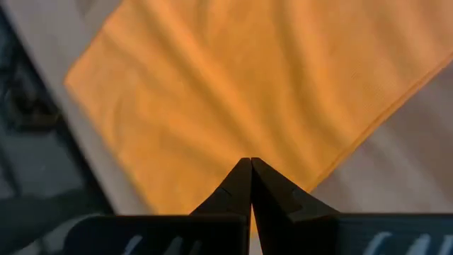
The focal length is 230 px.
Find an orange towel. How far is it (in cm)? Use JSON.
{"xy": [213, 81], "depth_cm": 23.8}
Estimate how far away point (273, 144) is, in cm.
21.8
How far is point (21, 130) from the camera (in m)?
0.26
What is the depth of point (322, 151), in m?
0.20
